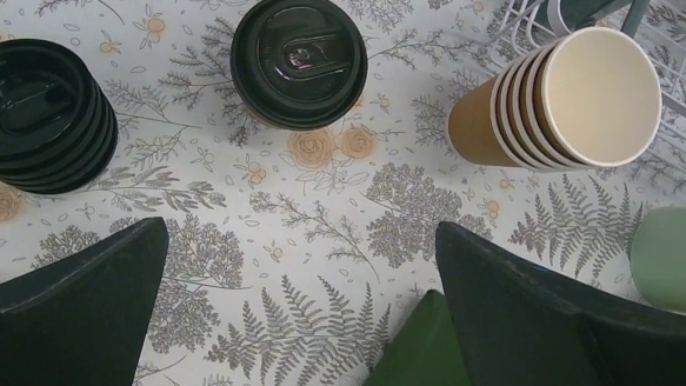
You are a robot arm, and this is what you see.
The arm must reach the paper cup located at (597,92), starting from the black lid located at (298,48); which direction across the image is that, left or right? right
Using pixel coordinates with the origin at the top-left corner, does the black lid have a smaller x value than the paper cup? yes
